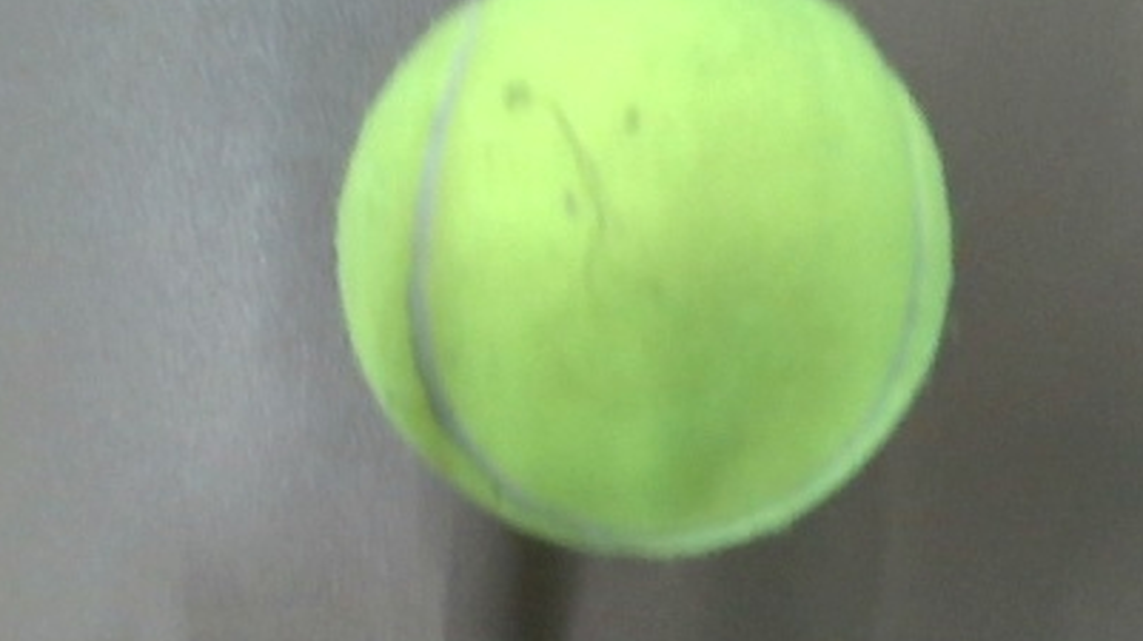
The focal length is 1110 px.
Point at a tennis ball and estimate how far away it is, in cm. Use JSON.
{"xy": [645, 232], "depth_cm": 9.3}
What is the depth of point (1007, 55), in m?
0.139
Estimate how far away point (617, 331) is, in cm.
9.4
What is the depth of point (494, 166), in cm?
9.3
